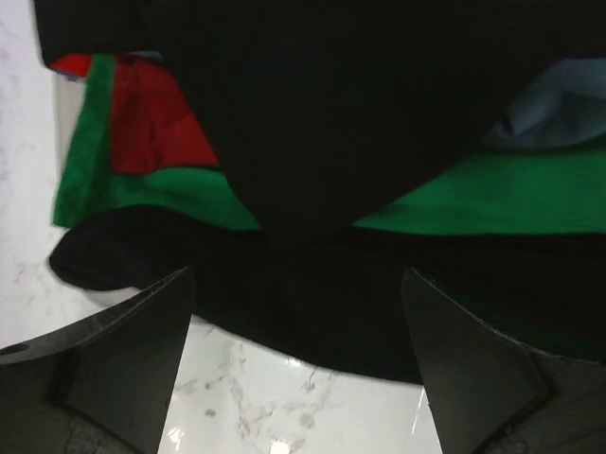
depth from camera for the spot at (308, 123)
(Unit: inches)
8.4 in
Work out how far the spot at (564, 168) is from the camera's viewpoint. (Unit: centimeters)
14.2 cm
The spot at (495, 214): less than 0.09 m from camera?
no
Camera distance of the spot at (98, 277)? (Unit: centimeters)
21.5 cm
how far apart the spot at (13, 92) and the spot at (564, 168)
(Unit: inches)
19.0 in
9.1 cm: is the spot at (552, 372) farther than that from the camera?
no
